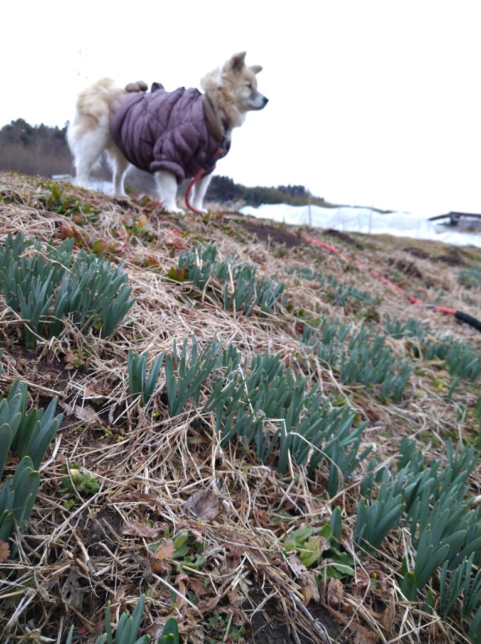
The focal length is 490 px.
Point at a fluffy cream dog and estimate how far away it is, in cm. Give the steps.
Location: (163, 127)
Edge pixels: (71, 150), (265, 102)
Size in the image = sqrt((265 - 71)**2 + (150 - 102)**2) = 200 px
Actual size ~ 64.0 cm
Depth = focal length * actual size / size in the image = 490 * 64.0 / 200 = 156.8 cm
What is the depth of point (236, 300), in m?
0.935
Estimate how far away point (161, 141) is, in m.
1.479
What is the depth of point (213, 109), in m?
1.521
